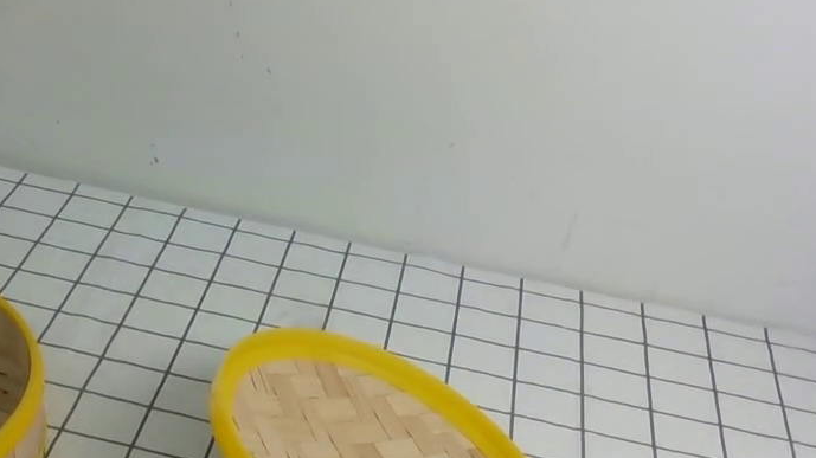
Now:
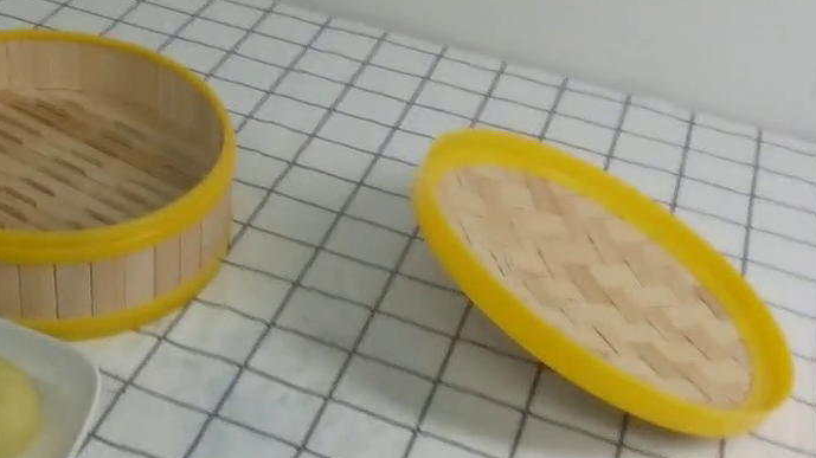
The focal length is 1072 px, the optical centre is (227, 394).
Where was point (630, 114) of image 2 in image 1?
[408, 274]
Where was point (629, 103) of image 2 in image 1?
[406, 264]
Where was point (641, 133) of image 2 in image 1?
[418, 293]
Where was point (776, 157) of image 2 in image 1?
[536, 306]
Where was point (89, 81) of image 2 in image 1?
out of view
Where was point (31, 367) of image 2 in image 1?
out of view
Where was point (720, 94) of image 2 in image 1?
[482, 249]
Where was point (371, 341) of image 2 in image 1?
out of view
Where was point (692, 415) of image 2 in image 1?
out of view
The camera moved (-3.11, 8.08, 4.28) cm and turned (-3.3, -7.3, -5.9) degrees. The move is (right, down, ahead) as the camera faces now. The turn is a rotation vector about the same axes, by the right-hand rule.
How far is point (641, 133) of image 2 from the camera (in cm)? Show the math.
In image 1: (418, 293)
Lens distortion: small
Without the rotation = (418, 293) rotated by (3.3, 7.3, 5.9) degrees = (578, 254)
Parallax in y = 254 - 133 = 121 px
Pixels from centre = 254 - 394 = -140 px
Depth = (focal length × move down - pixels from centre × move ahead) / parallax = (1072 × 8.08 - (-140) × 4.28) / 121 = (8661.76 - (-599.2)) / 121 = 9260.96 / 121 = 76.5 cm
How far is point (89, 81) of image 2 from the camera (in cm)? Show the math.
In image 1: out of view, so can't triangulate
Estimated depth ≈ 70.0 cm
